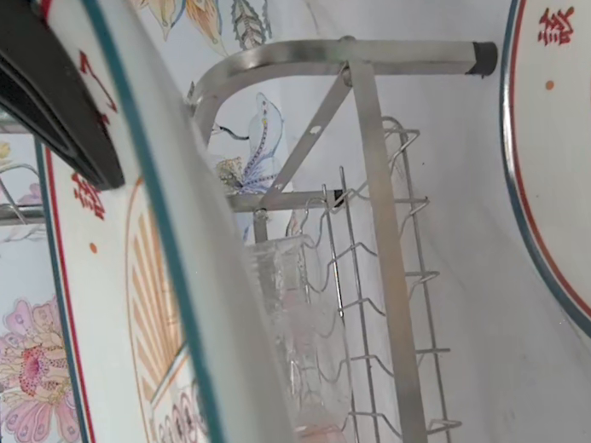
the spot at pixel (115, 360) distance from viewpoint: 19 centimetres
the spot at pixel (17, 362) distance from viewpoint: 62 centimetres
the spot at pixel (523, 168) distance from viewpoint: 26 centimetres
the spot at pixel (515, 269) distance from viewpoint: 30 centimetres
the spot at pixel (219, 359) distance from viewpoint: 6 centimetres
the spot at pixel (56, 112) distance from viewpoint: 15 centimetres
